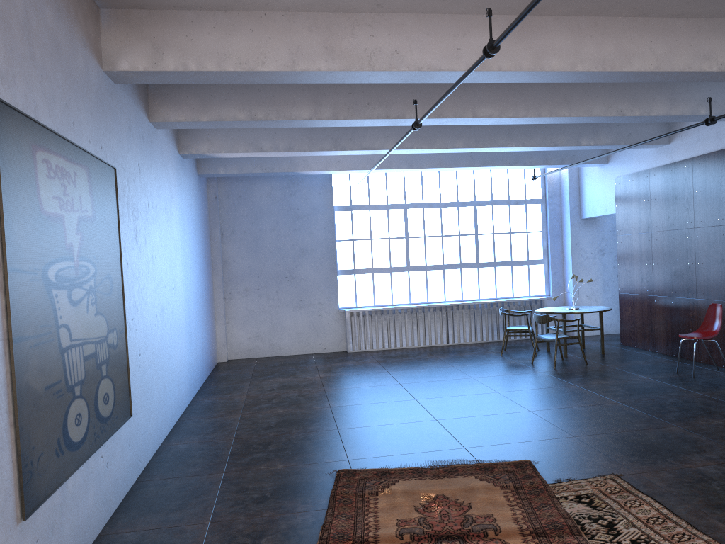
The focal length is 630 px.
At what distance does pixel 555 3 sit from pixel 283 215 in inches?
319

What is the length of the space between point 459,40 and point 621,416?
4.22m

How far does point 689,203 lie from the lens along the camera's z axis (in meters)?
9.70

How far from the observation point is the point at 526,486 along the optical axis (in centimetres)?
474

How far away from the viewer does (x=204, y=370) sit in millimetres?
10254

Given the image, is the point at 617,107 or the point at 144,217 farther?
the point at 617,107

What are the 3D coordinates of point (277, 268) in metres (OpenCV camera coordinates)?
(-2.25, -0.36, 12.68)

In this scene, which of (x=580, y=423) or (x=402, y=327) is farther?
(x=402, y=327)

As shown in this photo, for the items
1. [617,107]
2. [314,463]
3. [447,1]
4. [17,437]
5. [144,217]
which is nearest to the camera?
[17,437]

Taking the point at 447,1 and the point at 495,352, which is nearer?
the point at 447,1

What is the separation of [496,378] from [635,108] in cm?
412

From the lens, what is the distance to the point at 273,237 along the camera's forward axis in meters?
12.6

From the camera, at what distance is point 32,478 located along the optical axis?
10.7 ft

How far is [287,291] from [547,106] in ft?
22.4

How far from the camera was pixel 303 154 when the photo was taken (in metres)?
9.44

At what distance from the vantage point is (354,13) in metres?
5.46

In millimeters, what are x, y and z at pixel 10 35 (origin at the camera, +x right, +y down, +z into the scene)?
(-2024, -1337, 3346)

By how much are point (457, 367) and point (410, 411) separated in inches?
116

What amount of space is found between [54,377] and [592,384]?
22.1ft

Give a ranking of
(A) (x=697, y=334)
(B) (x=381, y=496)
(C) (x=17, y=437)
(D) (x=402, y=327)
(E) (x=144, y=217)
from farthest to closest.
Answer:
(D) (x=402, y=327) > (A) (x=697, y=334) > (E) (x=144, y=217) > (B) (x=381, y=496) > (C) (x=17, y=437)

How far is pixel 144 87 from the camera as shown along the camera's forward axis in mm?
6739

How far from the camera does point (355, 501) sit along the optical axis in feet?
15.2

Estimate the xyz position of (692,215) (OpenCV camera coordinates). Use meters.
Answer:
(4.67, -1.08, 9.67)
